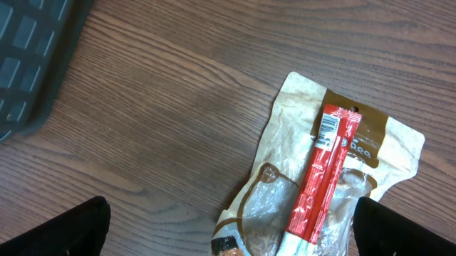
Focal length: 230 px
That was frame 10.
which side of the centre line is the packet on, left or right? right
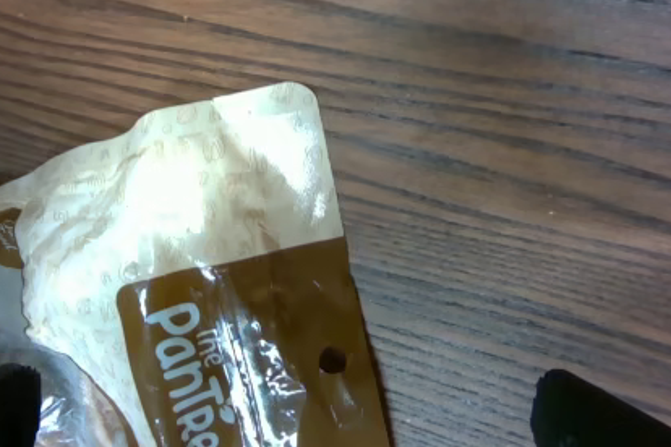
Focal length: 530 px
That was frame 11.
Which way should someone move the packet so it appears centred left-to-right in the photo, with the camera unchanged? right
